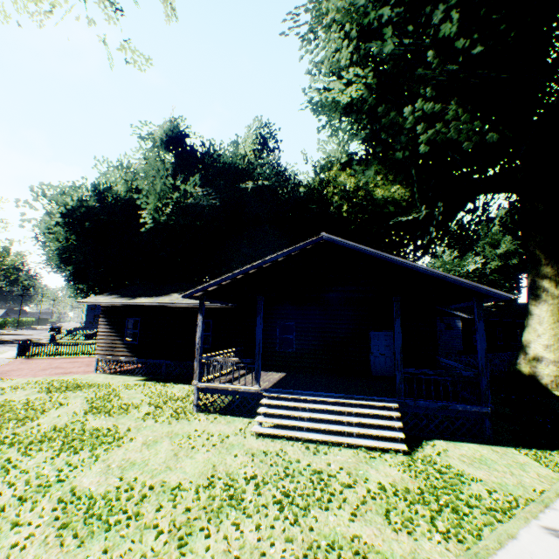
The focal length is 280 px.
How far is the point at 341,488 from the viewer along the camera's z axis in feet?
19.6

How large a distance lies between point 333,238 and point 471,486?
755 cm

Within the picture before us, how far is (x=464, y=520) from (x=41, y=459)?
940 centimetres

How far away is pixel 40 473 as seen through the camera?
20.2 feet

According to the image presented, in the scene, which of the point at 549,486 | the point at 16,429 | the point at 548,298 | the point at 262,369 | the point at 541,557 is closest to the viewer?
the point at 541,557

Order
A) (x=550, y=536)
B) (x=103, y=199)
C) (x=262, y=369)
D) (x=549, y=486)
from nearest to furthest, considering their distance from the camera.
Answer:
(x=550, y=536)
(x=549, y=486)
(x=262, y=369)
(x=103, y=199)

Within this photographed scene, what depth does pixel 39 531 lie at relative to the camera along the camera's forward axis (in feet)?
15.0

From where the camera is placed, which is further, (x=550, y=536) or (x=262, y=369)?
(x=262, y=369)

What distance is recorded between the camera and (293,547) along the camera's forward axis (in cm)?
439

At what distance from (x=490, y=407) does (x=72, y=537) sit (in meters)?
10.6

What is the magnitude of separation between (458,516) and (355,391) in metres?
5.50

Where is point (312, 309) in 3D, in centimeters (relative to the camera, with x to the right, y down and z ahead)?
(180, 165, 1534)

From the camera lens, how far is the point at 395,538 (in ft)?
15.2

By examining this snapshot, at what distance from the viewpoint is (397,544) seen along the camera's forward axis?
4.50m

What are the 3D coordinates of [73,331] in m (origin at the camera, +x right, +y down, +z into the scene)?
(-46.57, 11.77, 63.28)

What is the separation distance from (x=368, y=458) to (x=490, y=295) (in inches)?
239

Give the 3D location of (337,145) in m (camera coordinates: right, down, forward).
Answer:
(6.79, -15.68, 32.69)

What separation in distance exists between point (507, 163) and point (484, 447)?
94.3 ft

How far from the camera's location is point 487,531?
4.84m

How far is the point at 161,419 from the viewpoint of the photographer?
9.90 meters

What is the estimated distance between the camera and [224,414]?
10578 mm

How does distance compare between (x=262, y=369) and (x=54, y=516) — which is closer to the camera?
(x=54, y=516)

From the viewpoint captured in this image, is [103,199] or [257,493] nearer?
[257,493]
